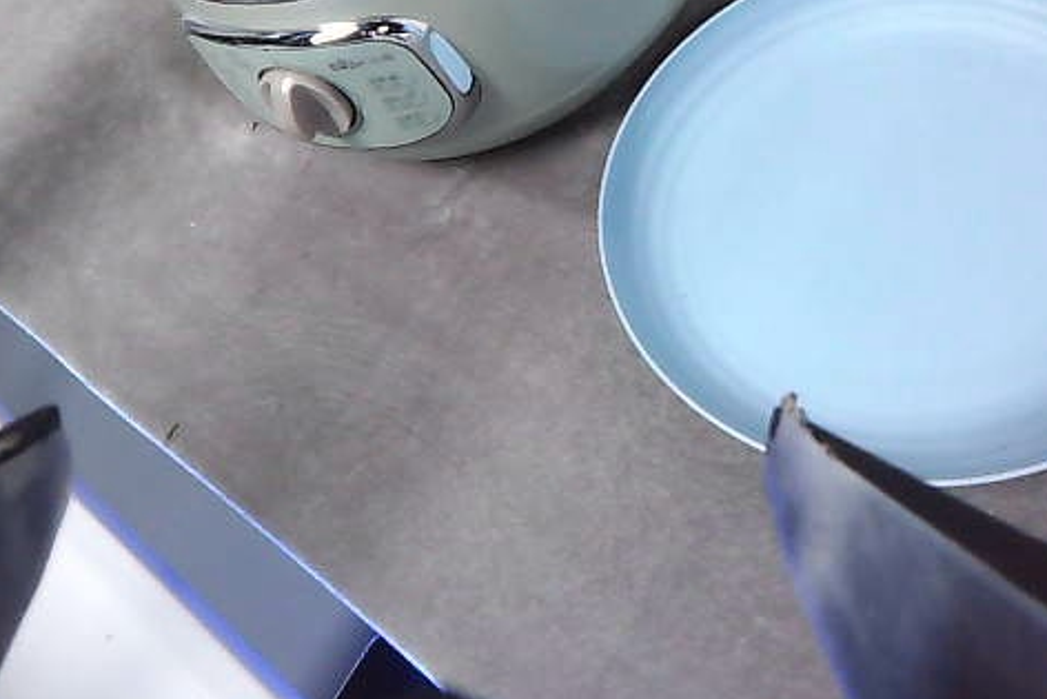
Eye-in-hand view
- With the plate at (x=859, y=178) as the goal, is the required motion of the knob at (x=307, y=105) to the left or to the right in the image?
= right
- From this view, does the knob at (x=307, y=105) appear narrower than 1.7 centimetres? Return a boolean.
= false
